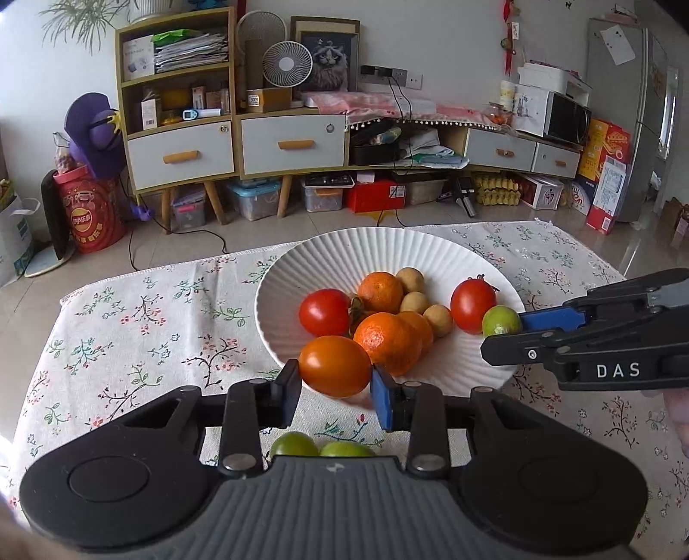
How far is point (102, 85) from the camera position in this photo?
793 mm

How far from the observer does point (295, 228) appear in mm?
1131

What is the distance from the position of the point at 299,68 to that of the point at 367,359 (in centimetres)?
115.6

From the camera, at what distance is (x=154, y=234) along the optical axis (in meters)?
1.070

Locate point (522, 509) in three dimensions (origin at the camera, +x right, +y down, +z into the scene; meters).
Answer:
(0.032, 0.037, 0.038)

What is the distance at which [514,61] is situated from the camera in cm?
118.8

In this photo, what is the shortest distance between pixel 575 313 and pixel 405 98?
1.195 metres

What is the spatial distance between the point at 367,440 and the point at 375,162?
1.111 m

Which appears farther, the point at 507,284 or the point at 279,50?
the point at 279,50

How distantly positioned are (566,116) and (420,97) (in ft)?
2.687

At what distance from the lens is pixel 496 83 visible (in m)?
1.258

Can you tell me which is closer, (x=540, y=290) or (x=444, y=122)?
(x=540, y=290)

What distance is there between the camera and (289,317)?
23.4 centimetres

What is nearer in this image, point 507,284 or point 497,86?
point 507,284

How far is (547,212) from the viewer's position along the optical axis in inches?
58.42

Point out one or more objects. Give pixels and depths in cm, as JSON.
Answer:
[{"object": "floral tablecloth", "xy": [129, 328], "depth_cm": 25.8}, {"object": "white ribbed plate", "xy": [365, 248], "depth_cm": 31.1}, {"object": "orange tomato", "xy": [334, 365], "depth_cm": 14.6}, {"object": "red bucket", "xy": [92, 216], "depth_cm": 91.9}, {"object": "drawer cabinet", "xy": [241, 142], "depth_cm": 94.4}]

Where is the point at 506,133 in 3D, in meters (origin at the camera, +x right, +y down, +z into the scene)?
(0.781, -0.734, 1.177)

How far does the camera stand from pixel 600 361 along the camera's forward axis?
0.091 meters
